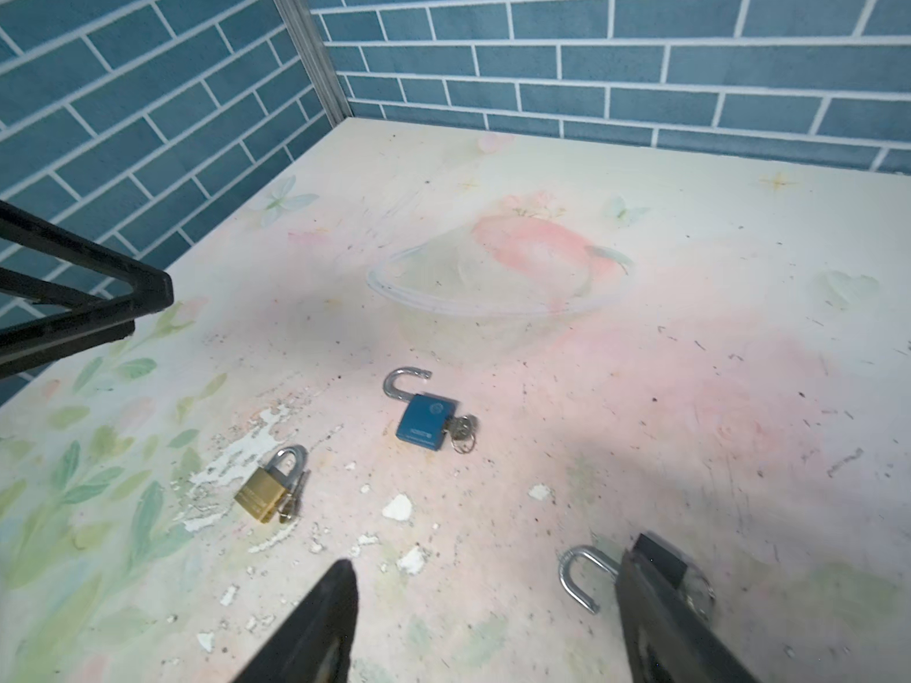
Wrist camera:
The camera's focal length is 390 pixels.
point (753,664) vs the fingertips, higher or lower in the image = lower
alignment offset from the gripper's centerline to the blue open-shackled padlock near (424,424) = 4 cm left, 9 cm down
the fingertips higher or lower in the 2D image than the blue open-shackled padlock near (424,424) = lower
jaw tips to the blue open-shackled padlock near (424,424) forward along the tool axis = 18 cm
